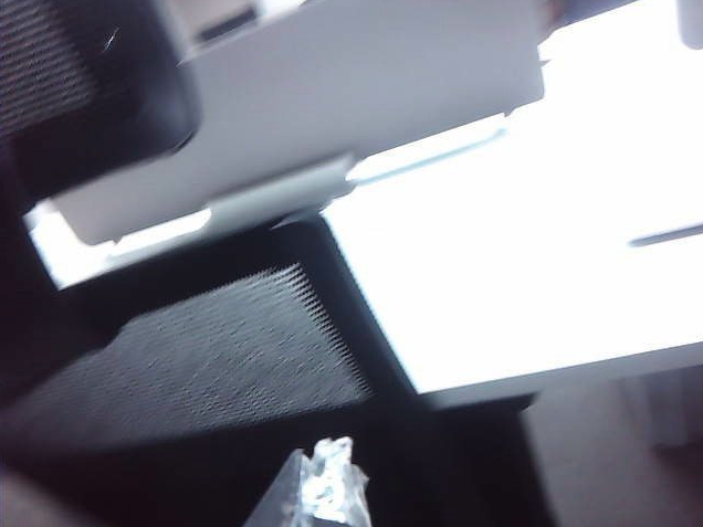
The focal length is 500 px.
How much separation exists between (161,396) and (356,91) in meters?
0.815

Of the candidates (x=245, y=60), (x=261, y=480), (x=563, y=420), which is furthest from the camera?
(x=563, y=420)

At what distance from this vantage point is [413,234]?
787 millimetres

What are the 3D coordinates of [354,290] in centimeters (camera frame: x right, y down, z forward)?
(0.2, 1.9, 36.1)

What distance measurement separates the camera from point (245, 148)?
3.858 ft

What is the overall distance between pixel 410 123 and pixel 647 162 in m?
0.521

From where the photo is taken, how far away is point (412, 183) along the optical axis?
3.262ft

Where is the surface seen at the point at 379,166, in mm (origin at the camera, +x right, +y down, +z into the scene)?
(66, -226, 1167)

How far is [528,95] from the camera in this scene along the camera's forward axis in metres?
1.058

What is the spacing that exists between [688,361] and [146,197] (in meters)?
1.206

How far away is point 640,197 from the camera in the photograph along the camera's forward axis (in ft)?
2.080

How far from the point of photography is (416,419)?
45.7 cm

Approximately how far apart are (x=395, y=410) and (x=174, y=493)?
29.3 cm

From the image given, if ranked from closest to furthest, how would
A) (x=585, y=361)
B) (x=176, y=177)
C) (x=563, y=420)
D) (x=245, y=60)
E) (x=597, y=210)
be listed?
(x=585, y=361), (x=597, y=210), (x=245, y=60), (x=176, y=177), (x=563, y=420)

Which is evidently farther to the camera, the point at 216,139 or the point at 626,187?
the point at 216,139

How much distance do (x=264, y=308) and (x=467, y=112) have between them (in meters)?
0.861

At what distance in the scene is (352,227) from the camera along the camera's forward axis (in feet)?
2.999

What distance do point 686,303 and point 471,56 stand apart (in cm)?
73.7

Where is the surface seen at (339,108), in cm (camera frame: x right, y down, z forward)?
(-2.5, -34.0, 110.4)

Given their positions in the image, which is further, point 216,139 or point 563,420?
point 563,420

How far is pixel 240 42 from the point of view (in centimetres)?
104.7

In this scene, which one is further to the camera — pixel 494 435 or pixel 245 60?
pixel 245 60

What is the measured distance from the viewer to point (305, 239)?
33.3cm
